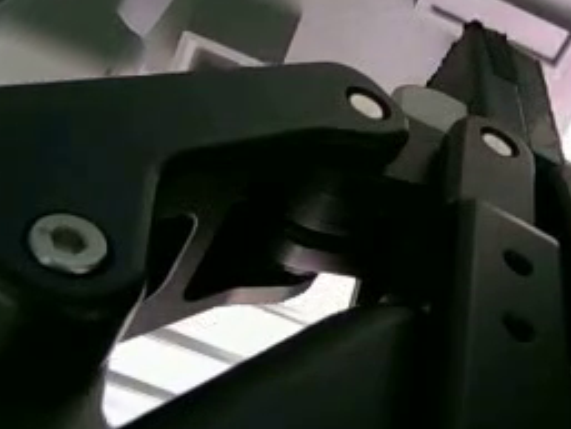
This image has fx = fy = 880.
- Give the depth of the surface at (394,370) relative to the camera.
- Roughly 8.3 centimeters from the viewpoint.
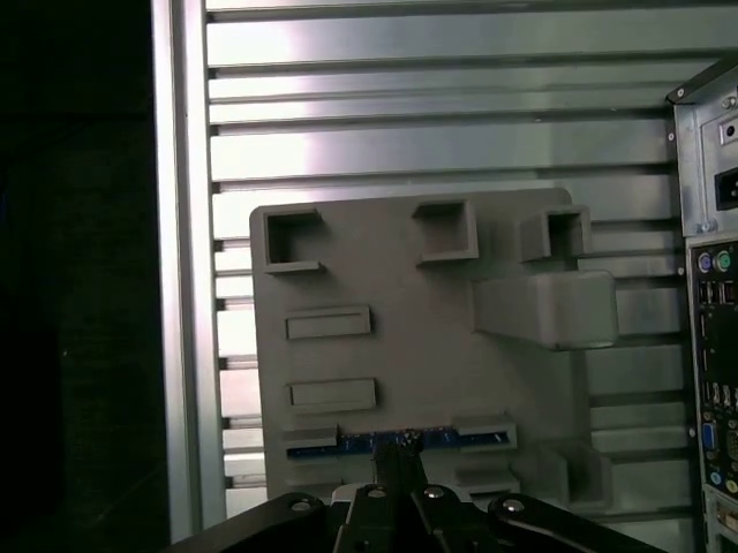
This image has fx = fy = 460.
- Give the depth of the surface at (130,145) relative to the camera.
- Roughly 110.8 centimeters from the viewpoint.
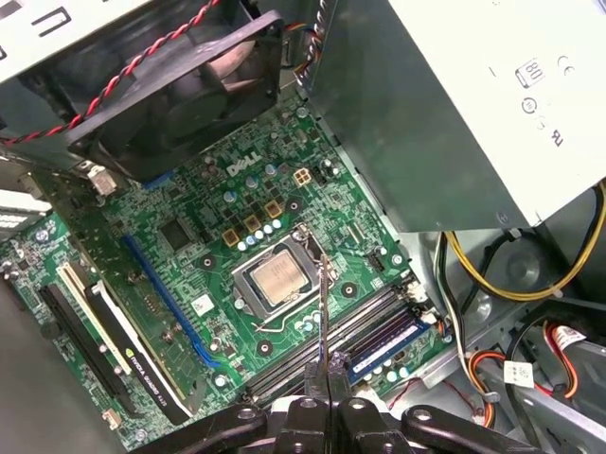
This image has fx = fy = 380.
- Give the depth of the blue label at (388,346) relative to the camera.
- Roughly 26.4 centimeters from the viewpoint.
